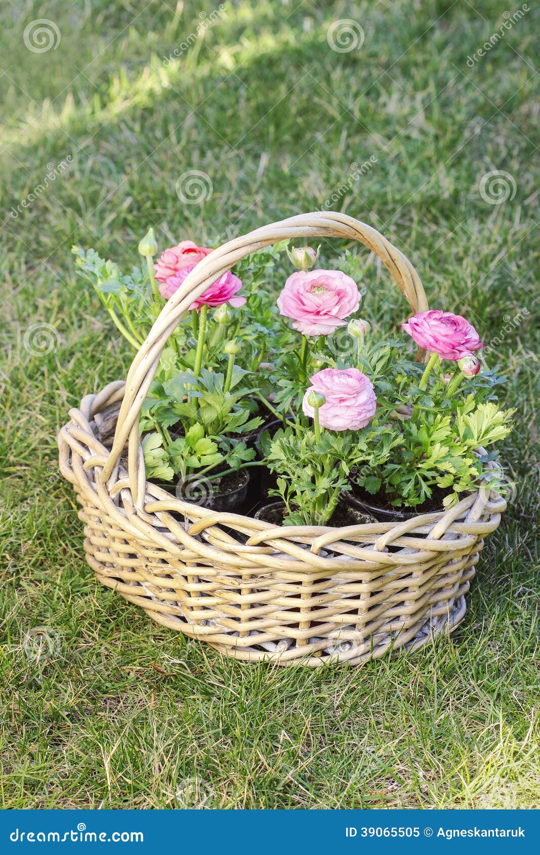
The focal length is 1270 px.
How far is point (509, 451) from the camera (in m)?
1.456
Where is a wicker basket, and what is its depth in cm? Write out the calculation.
Location: (253, 554)
Opposite edges: (85, 397), (431, 639)
Span in the image = √((431 - 85)² + (639 - 397)²) = 422 px
Real span ≈ 37.8 cm
Distance = focal length × real span / span in the image = 1270 × 37.8 / 422 = 113.8 cm
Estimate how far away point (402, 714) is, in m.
1.147
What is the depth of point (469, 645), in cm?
122.3
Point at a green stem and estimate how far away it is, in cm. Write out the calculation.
Location: (200, 339)
Opposite edges: (196, 376), (204, 303)
Span in the image = √((204 - 196)² + (376 - 303)²) = 73 px
Real span ≈ 6.9 cm
Distance = focal length × real span / span in the image = 1270 × 6.9 / 73 = 120.0 cm
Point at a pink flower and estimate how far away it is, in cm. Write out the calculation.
Location: (211, 292)
Opposite edges: (160, 285), (245, 297)
Span in the image = √((245 - 160)² + (297 - 285)²) = 86 px
Real span ≈ 7.8 cm
Distance = focal length × real span / span in the image = 1270 × 7.8 / 86 = 115.2 cm
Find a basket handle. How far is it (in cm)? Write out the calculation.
Location: (204, 281)
Opposite edges: (102, 470), (359, 221)
Span in the image = √((359 - 102)² + (470 - 221)²) = 358 px
Real span ≈ 30.8 cm
Distance = focal length × real span / span in the image = 1270 × 30.8 / 358 = 109.3 cm
